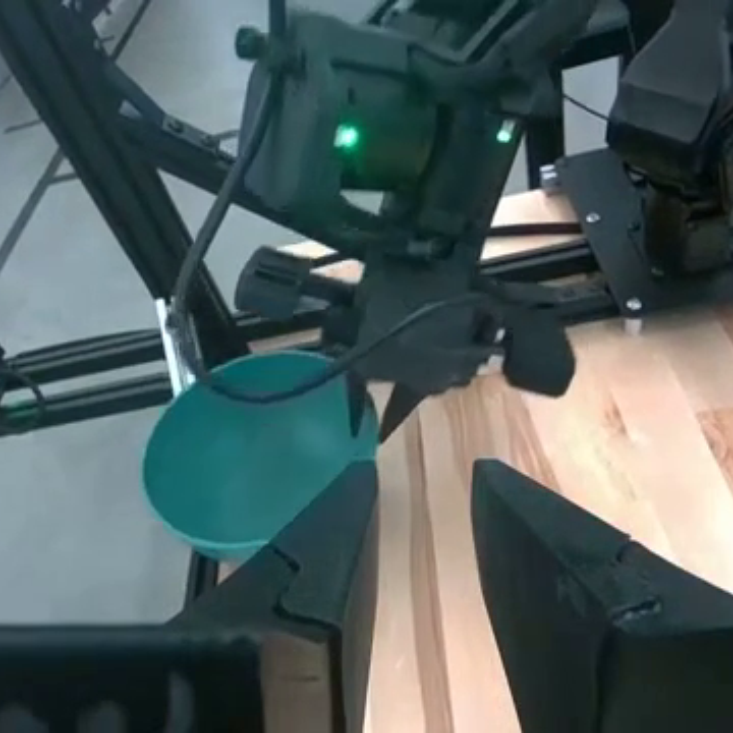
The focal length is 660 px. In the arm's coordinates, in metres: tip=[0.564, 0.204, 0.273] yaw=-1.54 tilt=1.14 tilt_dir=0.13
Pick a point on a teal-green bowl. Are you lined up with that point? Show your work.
Teal-green bowl: pixel (251, 459)
Where the gripper would land if lowered straight down: below the picture
Offset right in the picture ≈ -0.140 m
Offset up in the picture ≈ 0.198 m
Picture right, in the arm's axes = (cos(yaw), sin(yaw)) = (cos(-1.54), sin(-1.54)) = (0.031, -1.000)
Picture up, in the arm's axes = (-sin(yaw), cos(yaw)) = (1.000, 0.031)
Move = offset right · picture right + offset up · picture up = -0.140 · (0.031, -1.000) + 0.198 · (1.000, 0.031) = (0.194, 0.146) m
Target = tip + move = (0.564, 0.204) + (0.194, 0.146) = (0.758, 0.350) m
Length of the move = √(0.194² + 0.146²) = 0.243 m
Lined up (within 0.02 m)? 0.243 ≥ 0.02, so no
